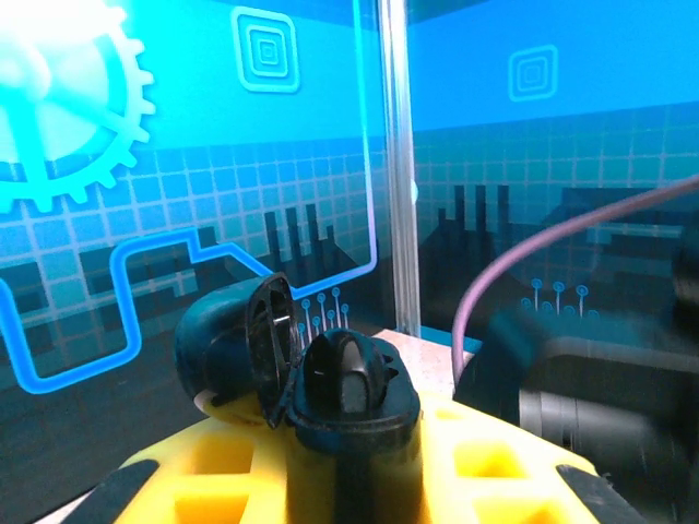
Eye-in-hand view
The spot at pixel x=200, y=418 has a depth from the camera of 63 centimeters.
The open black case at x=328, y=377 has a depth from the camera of 6 centimeters.
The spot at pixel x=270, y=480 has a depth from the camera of 6 centimeters.
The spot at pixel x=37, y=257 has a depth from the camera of 47 centimeters.
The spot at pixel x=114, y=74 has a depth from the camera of 50 centimeters.
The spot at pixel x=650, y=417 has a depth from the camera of 12 centimeters.
